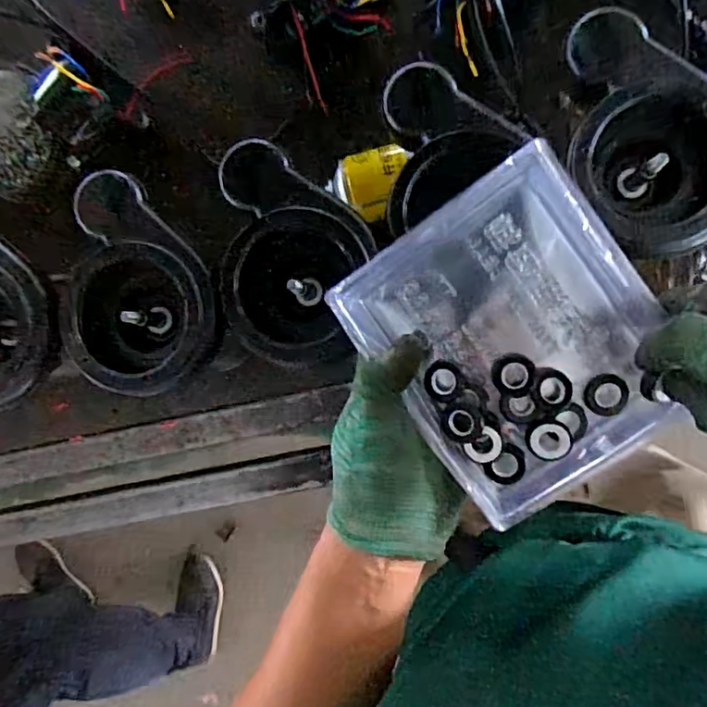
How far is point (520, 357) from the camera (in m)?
0.317
